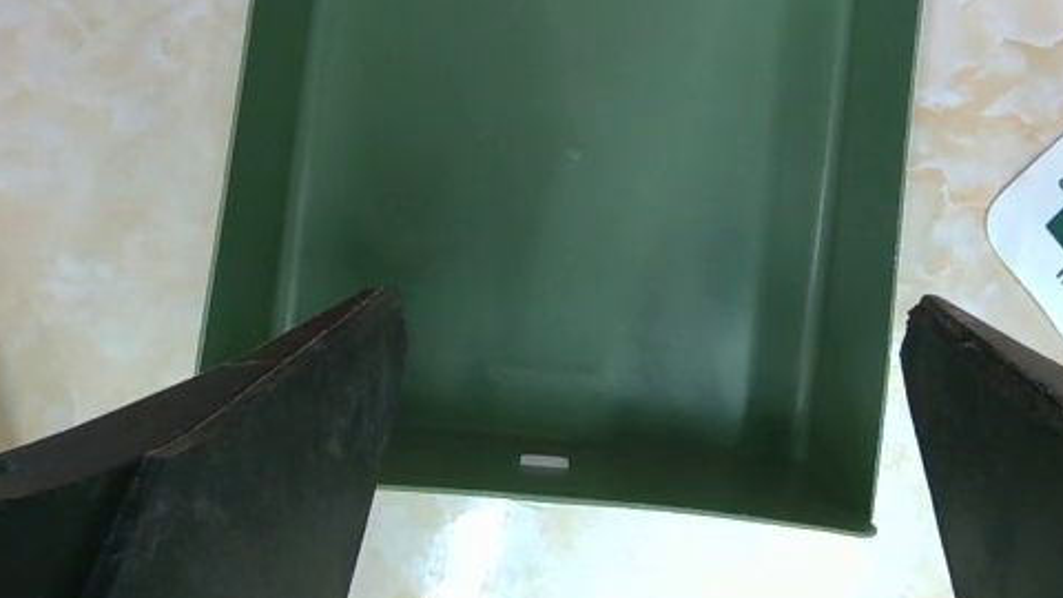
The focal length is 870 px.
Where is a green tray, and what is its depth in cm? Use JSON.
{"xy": [583, 29], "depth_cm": 29.0}
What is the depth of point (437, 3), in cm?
28.5
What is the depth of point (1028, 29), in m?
0.310
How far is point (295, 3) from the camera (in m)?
0.257
